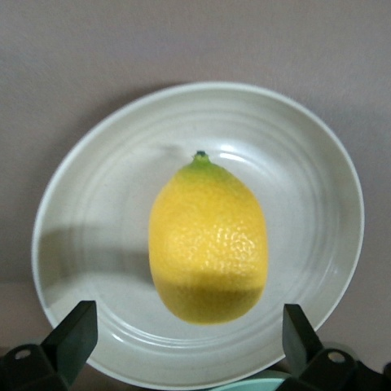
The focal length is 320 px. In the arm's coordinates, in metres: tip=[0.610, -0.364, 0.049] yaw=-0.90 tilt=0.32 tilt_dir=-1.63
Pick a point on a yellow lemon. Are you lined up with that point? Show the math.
Yellow lemon: at (208, 240)
Going straight down, the gripper lands at: (190, 318)
Gap right in the image ≈ 0.008 m
Gap up in the image ≈ 0.049 m
Image right, in the arm's axes = (cos(yaw), sin(yaw)) = (cos(-0.90), sin(-0.90)) = (0.622, -0.783)
Image up, in the arm's axes = (-sin(yaw), cos(yaw)) = (0.783, 0.622)
Move = gap right × image right + gap up × image up = 0.008 × (0.622, -0.783) + 0.049 × (0.783, 0.622) = (0.043, 0.024) m
New position = tip + move = (0.610, -0.364) + (0.043, 0.024) = (0.653, -0.340) m
Length of the move = √(0.043² + 0.024²) = 0.049 m
Lined up (within 0.02 m)? 0.049 ≥ 0.02, so no
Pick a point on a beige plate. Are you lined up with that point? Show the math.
Beige plate: at (296, 163)
Going straight down, the gripper lands at: (190, 318)
Gap right in the image ≈ 0.075 m
Gap up in the image ≈ 0.071 m
Image right, in the arm's axes = (cos(yaw), sin(yaw)) = (cos(-0.90), sin(-0.90)) = (0.622, -0.783)
Image up, in the arm's axes = (-sin(yaw), cos(yaw)) = (0.783, 0.622)
Move = gap right × image right + gap up × image up = 0.075 × (0.622, -0.783) + 0.071 × (0.783, 0.622) = (0.102, -0.015) m
New position = tip + move = (0.610, -0.364) + (0.102, -0.015) = (0.712, -0.379) m
Length of the move = √(0.102² + (-0.015)²) = 0.103 m
Lined up (within 0.02 m)? 0.103 ≥ 0.02, so no
